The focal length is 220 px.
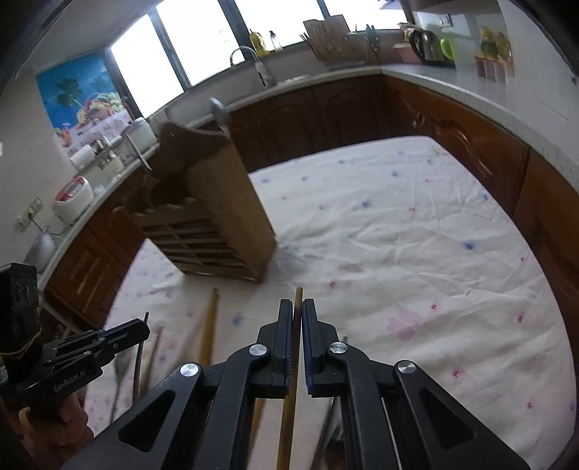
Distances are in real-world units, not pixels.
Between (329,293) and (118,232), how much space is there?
3.623 feet

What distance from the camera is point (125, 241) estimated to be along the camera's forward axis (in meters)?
0.882

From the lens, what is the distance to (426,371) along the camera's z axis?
114mm

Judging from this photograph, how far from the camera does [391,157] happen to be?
0.969 feet

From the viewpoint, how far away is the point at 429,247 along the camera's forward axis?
17.7 cm

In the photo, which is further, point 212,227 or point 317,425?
point 212,227

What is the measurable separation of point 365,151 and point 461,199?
0.183 m

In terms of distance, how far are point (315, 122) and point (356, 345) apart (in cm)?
100.4

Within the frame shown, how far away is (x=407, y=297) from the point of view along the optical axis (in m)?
0.157

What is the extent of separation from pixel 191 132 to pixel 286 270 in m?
0.163

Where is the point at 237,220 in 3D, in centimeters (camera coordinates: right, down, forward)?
(-4.7, -2.3, 18.5)

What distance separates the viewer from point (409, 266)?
0.173 m

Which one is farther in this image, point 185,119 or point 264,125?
point 185,119

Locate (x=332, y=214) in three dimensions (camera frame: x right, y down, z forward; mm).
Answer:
(45, -38, 251)

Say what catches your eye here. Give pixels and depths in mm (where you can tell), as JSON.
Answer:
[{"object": "cloth-covered table", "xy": [398, 217], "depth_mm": 214}, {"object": "wooden chopstick", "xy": [299, 295]}, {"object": "slatted wooden utensil holder", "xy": [217, 217], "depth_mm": 164}]

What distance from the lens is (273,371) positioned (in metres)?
0.070

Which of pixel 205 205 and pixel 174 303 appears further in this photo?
pixel 174 303

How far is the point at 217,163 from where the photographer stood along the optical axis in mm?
158
